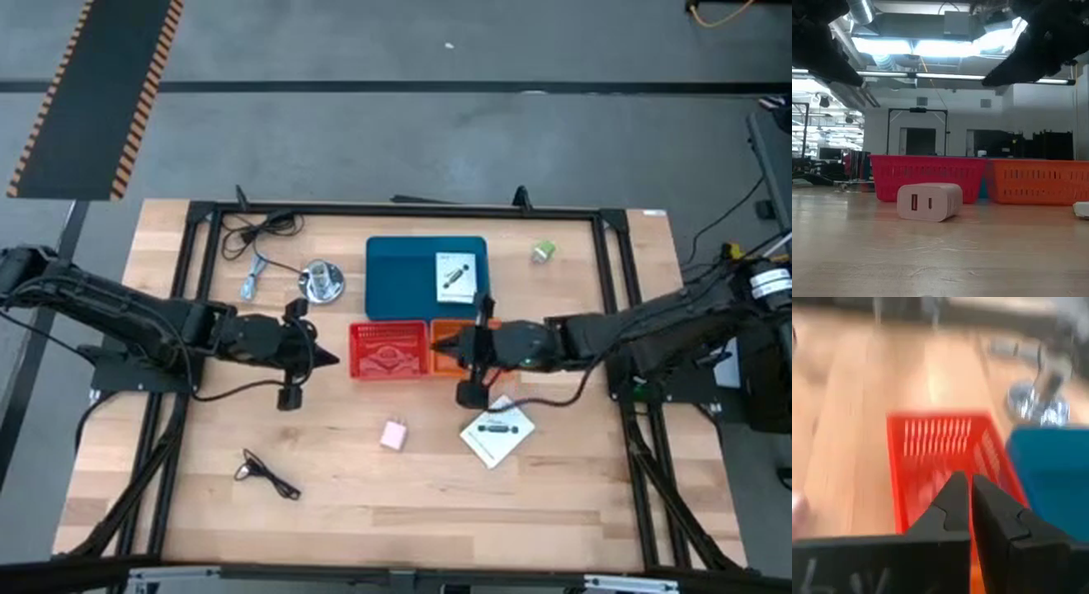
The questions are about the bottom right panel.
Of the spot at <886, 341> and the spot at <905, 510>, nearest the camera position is the spot at <905, 510>.
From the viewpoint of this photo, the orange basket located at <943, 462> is 31 centimeters away.
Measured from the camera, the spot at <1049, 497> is 31 centimeters away.
